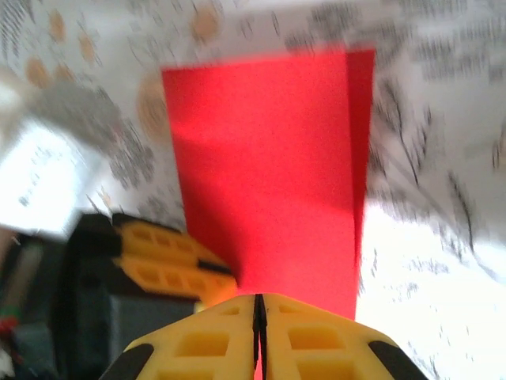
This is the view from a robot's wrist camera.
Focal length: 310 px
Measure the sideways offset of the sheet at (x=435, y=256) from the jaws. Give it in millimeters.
Right: 66mm.

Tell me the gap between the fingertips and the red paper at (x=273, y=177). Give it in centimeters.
6.3cm.

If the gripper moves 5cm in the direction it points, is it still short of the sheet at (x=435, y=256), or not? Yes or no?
No.

